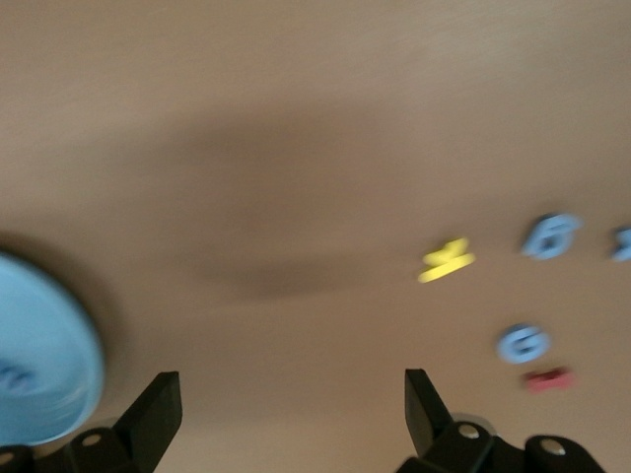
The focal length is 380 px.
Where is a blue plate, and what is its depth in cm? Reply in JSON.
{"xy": [51, 354], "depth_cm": 33.2}
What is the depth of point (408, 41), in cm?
23.3
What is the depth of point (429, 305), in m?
0.300
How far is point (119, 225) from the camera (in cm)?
28.9
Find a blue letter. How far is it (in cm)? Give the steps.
Pixel: (550, 236)
Edges: (540, 258), (563, 213)
Size in pixels = sqrt((563 - 540)^2 + (258 - 213)^2) = 51 px
Physical size ≈ 3.5 cm
Distance = focal length * physical size / size in pixels = 380 * 3.5 / 51 = 26.1 cm
